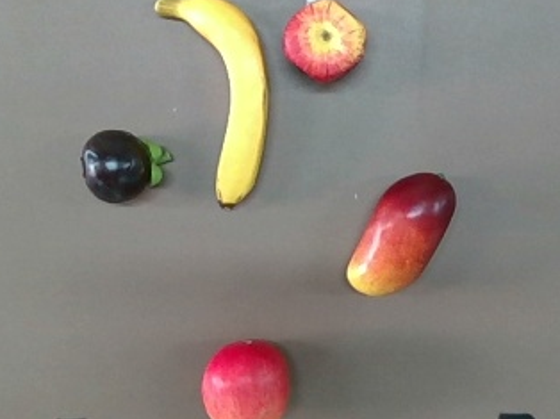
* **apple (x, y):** column 325, row 41
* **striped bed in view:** NO
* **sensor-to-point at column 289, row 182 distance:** 63.0cm
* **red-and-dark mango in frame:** YES
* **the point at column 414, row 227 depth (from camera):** 57.3cm
